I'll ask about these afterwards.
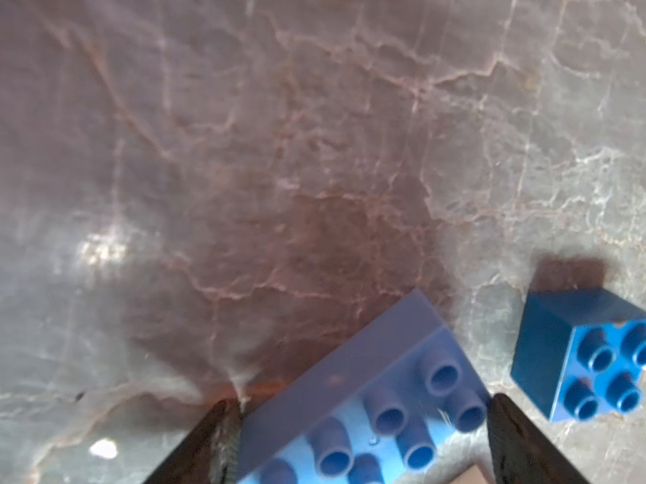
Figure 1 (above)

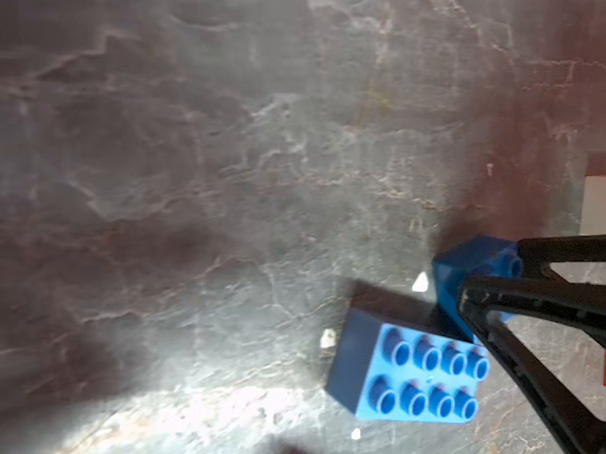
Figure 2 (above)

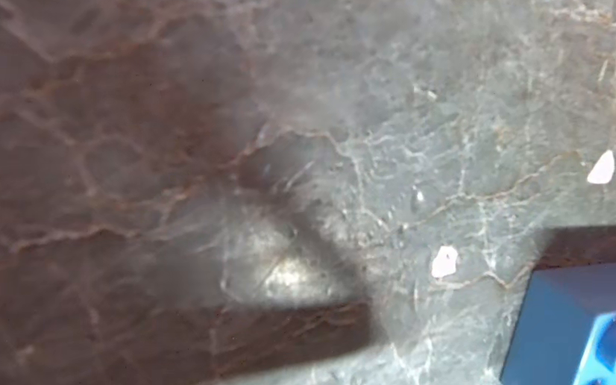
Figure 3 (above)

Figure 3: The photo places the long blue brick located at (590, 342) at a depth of 0.107 m.
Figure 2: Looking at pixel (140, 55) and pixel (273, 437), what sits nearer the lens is pixel (140, 55).
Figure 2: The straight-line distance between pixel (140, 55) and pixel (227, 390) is 0.092 m.
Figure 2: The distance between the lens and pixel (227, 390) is 0.134 m.
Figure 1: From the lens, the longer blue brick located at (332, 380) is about 0.093 m away.
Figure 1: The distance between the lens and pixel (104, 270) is 0.086 m.
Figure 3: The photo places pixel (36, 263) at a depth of 0.075 m.
